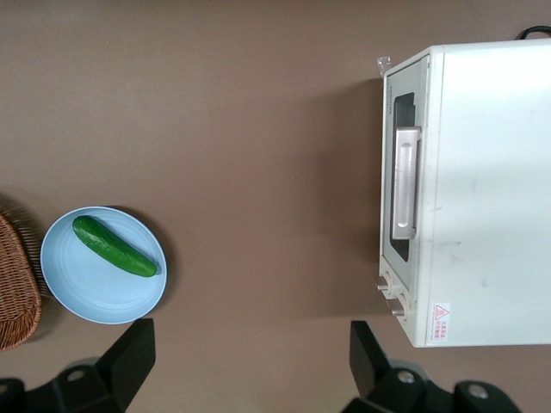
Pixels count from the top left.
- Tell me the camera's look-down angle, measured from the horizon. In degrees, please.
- 77°
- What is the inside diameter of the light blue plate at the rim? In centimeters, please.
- 21.2 cm
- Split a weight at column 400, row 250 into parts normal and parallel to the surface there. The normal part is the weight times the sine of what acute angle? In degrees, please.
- 3°
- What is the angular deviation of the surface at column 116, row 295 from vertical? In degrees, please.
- 87°
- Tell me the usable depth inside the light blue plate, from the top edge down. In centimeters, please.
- 1.8 cm
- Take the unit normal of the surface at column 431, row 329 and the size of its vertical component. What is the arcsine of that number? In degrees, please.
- 88°
